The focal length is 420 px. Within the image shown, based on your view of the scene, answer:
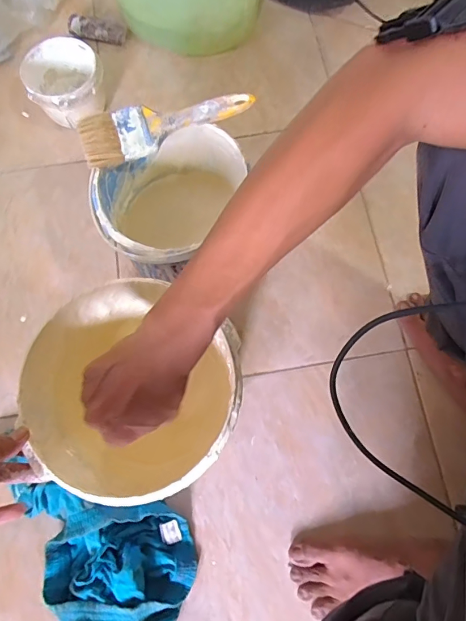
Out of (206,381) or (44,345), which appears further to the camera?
(206,381)

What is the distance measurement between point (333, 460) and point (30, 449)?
0.362 metres

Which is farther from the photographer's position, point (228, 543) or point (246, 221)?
point (228, 543)

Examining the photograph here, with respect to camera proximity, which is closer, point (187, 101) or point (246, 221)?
point (246, 221)

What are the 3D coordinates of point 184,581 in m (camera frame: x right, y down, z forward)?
(-0.058, 0.325, 0.498)

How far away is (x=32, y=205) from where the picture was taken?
65.4cm

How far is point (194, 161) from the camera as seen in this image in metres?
0.553

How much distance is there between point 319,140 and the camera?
0.871 feet

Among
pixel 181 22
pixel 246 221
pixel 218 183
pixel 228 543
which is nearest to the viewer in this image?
pixel 246 221

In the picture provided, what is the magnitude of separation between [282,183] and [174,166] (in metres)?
0.335

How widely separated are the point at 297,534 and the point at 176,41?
0.762m

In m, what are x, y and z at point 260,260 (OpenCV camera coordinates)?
(0.019, -0.035, 0.294)

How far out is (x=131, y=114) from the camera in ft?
1.524

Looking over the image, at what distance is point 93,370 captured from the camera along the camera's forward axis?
0.343 metres

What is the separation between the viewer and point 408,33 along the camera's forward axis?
0.802 ft

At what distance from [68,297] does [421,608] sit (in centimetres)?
54.4

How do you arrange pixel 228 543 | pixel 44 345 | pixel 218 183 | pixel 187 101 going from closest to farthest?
1. pixel 44 345
2. pixel 228 543
3. pixel 218 183
4. pixel 187 101

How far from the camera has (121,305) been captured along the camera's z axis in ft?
1.501

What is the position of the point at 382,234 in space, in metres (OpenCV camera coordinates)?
(0.228, -0.117, 0.636)

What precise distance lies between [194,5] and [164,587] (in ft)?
2.618

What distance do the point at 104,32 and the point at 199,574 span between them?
2.781 feet

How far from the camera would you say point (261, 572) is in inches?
20.00

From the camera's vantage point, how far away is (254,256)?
29.3 cm
